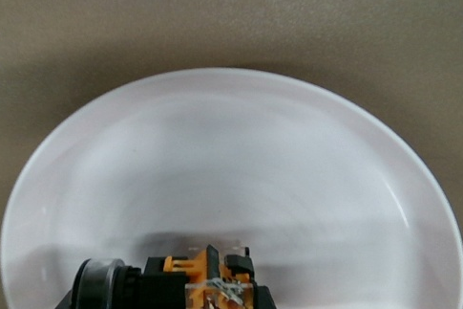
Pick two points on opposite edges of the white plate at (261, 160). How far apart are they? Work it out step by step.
Physical size: about 16.9 cm
Opposite edges: (15, 184), (461, 240)
Size in the image = sqrt((461 - 15)^2 + (240 - 184)^2) = 450 px
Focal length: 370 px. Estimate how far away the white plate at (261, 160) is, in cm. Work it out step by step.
Distance from the camera = focal length * physical size / size in the image = 370 * 16.9 / 450 = 13.9 cm
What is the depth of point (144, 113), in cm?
14.2
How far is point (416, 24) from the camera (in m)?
0.128
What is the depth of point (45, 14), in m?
0.141
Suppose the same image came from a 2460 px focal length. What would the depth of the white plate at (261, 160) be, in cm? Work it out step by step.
Distance from the camera = focal length * physical size / size in the image = 2460 * 16.9 / 450 = 92.4 cm
